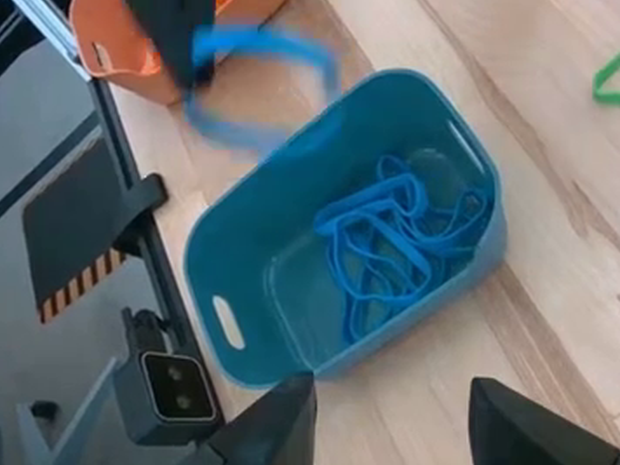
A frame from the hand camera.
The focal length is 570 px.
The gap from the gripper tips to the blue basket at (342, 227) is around 0.201 m.
